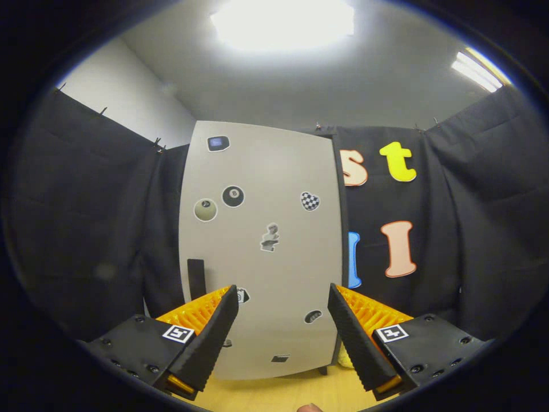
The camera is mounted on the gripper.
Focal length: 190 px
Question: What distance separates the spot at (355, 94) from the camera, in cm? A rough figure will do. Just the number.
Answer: 168

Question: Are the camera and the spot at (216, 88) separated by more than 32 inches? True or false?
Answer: true

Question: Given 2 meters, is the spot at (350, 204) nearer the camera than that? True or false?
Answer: true

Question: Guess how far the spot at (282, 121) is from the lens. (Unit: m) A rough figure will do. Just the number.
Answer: 2.44

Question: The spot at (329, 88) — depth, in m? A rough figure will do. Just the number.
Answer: 1.68

